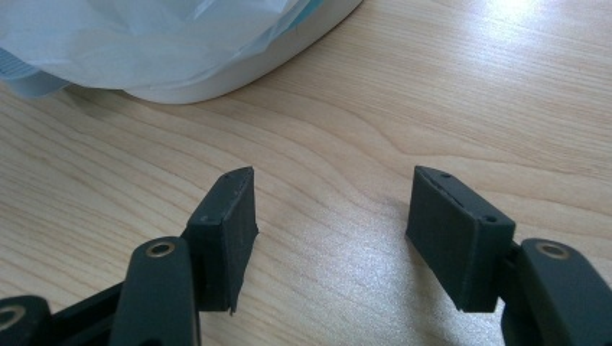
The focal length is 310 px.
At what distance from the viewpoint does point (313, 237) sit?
0.110 m

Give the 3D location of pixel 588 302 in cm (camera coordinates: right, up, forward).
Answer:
(4.6, -2.1, 5.0)

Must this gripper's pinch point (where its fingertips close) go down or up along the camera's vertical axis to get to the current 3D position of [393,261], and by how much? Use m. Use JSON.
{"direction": "down", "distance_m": 0.023}

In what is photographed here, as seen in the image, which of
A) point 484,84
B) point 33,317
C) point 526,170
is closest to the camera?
point 33,317

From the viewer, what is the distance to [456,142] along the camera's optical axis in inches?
4.93

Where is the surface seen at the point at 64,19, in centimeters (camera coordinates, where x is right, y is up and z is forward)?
(-6.4, 4.0, 8.2)

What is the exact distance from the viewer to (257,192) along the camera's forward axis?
0.398 ft

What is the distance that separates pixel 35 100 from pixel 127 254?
0.364 feet

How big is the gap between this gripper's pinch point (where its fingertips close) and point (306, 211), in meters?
0.012

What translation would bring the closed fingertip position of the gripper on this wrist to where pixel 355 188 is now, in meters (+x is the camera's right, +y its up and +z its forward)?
(0.010, 0.001, 0.006)

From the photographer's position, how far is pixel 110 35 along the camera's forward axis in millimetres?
86

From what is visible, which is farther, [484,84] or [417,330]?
[484,84]

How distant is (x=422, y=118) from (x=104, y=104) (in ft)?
0.494

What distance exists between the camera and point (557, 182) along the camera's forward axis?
0.113 metres

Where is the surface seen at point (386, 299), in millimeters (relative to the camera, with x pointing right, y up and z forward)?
(25, -40, 98)

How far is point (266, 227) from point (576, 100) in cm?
13.8

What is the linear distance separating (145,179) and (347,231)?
0.277 ft

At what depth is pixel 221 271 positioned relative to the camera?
0.225 ft

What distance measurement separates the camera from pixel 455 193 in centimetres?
7.5

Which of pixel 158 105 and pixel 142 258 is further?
pixel 158 105

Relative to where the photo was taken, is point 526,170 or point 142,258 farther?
point 526,170

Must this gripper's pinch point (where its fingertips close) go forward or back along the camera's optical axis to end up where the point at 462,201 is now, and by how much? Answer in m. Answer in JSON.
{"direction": "back", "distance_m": 0.041}

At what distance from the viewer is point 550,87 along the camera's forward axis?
13.6 cm

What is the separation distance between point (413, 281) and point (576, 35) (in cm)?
14.9

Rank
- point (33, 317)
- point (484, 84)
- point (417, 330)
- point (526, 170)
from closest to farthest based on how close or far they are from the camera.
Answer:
1. point (33, 317)
2. point (417, 330)
3. point (526, 170)
4. point (484, 84)

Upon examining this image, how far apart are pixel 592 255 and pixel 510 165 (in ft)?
0.123

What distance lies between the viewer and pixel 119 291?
6.3cm
